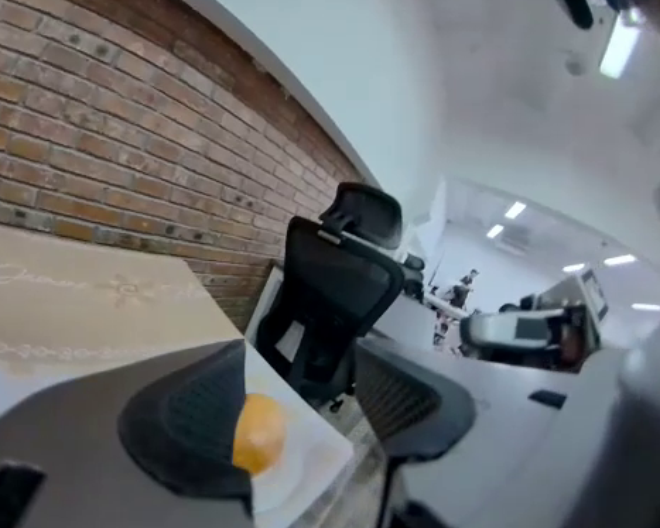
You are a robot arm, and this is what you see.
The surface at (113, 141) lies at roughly 34 centimetres from the camera.
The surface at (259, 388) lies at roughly 29 centimetres from the camera.
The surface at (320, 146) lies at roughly 99 centimetres from the camera.
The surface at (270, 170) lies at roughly 82 centimetres from the camera.
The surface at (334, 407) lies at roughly 102 centimetres from the camera.
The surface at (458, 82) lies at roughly 181 centimetres from the camera.
